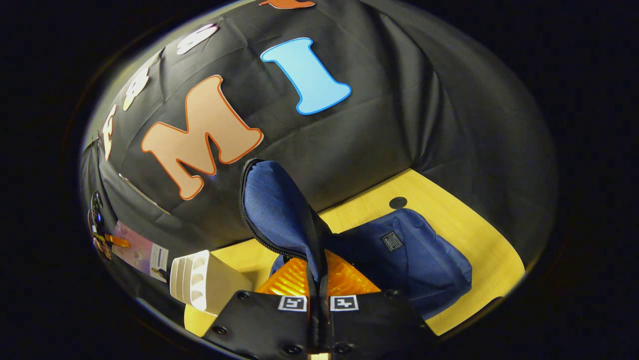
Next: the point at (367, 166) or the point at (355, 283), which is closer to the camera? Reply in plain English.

Between the point at (367, 166) and the point at (355, 283), the one that comes first in depth is the point at (355, 283).

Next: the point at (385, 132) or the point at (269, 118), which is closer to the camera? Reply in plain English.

Between the point at (385, 132) and the point at (269, 118), the one that comes first in depth is the point at (269, 118).

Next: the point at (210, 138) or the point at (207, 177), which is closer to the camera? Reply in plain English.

Between the point at (210, 138) and the point at (207, 177), the one that comes first in depth is the point at (210, 138).

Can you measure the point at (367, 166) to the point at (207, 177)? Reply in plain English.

Going straight from the point at (367, 166) to the point at (207, 177) covers 48.5 cm.

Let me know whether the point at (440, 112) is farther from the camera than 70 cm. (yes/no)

No.

